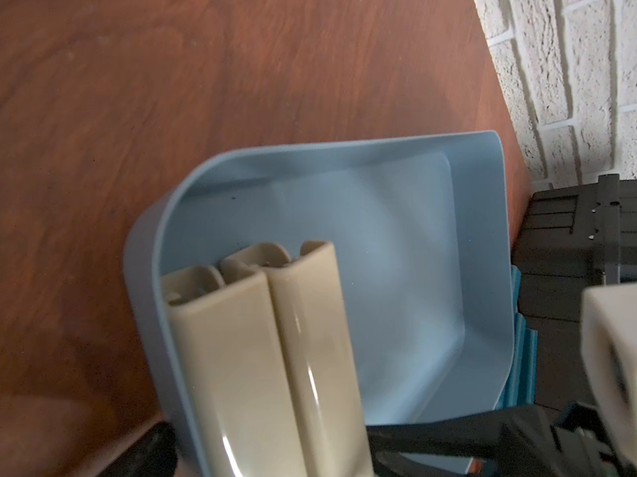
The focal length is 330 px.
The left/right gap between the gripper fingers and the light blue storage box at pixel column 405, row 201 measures 0.04 meters to the right.
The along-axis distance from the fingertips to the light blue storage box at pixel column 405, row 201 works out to 0.15 meters.
